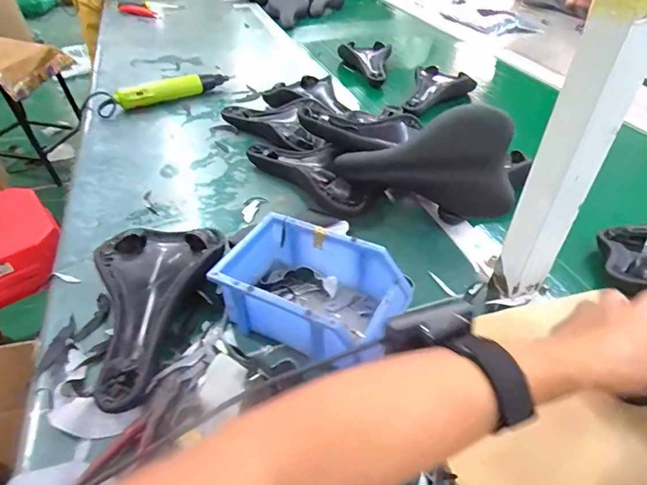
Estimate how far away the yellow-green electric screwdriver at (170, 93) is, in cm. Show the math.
Opposite edges: (114, 101), (228, 76)
Physical size across the view ~ 25.1 cm
Size in the image = sqrt((228 - 114)**2 + (101 - 76)**2) = 117 px
Focal length ~ 430 px
Depth = focal length * physical size / size in the image = 430 * 25.1 / 117 = 92.2 cm
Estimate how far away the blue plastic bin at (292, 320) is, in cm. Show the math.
Opposite edges: (230, 249), (399, 314)
Physical size across the view ~ 19.3 cm
Size in the image = sqrt((399 - 230)**2 + (314 - 249)**2) = 181 px
Depth = focal length * physical size / size in the image = 430 * 19.3 / 181 = 45.9 cm
